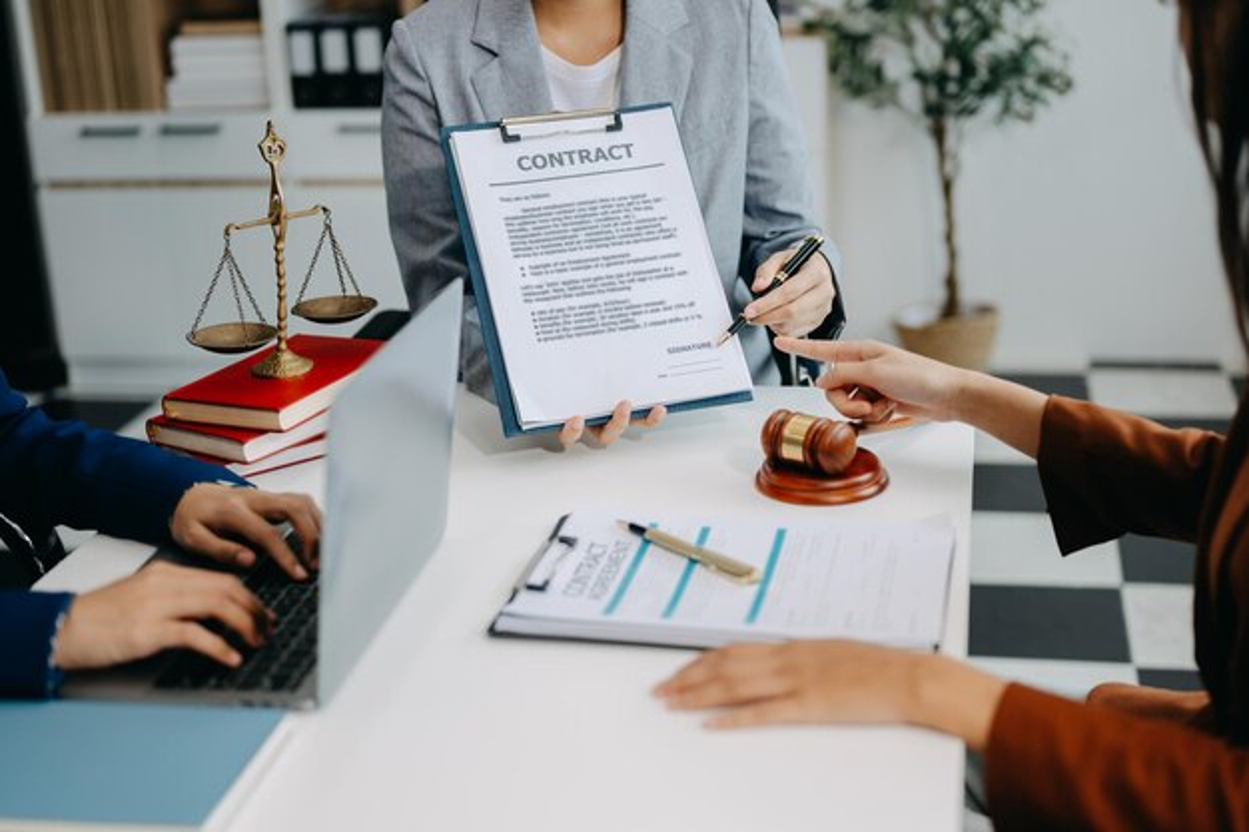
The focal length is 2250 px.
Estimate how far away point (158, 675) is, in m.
1.585
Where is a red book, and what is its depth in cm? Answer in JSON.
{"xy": [272, 394], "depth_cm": 197.7}
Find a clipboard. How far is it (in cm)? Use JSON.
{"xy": [723, 609], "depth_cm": 163.9}
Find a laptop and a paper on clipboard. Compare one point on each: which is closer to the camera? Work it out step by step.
Laptop: pixel (354, 535), depth ≈ 150.6 cm
Paper on clipboard: pixel (591, 266), depth ≈ 197.4 cm
Comparison: 150.6 < 197.4
Answer: laptop
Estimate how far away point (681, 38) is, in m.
2.279
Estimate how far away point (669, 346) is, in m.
1.991
